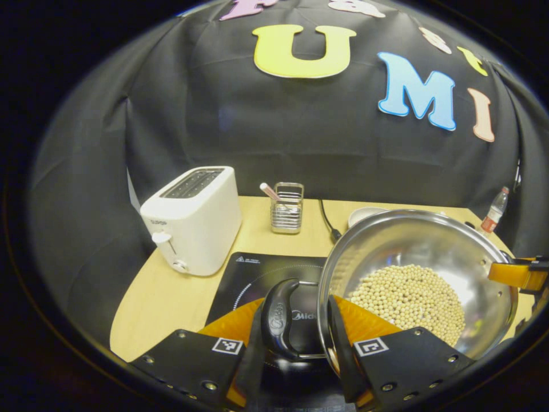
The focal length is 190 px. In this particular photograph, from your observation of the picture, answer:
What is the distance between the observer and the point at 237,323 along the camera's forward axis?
87 millimetres

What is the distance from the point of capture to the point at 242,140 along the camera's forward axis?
0.534m

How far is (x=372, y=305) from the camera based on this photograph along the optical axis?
15.5 cm

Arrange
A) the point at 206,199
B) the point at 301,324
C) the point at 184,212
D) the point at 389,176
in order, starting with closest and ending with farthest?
the point at 301,324, the point at 184,212, the point at 206,199, the point at 389,176

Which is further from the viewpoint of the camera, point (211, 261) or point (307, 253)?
point (307, 253)

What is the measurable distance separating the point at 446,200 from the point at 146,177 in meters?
1.293

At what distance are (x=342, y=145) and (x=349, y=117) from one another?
0.348ft

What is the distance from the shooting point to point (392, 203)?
57.8cm

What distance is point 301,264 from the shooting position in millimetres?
296

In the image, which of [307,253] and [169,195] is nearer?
[169,195]

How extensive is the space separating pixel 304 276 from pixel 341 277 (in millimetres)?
119

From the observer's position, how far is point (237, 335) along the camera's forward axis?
0.240ft

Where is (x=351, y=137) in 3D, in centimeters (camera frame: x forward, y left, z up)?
(49.7, -23.2, 24.5)

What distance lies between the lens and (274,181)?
0.605 m

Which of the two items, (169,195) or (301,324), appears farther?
(169,195)

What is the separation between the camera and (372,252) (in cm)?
19.7

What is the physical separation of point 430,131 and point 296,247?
0.630 meters

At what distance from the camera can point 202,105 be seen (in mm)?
472

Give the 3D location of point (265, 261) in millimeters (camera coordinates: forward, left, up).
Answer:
(305, 19, -109)

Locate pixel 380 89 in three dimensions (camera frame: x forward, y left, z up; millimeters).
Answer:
(390, -309, 423)

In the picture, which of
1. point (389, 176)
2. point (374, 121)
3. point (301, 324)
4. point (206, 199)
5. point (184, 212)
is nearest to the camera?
point (301, 324)

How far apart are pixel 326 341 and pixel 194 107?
672 millimetres

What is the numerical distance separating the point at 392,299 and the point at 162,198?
0.380 m
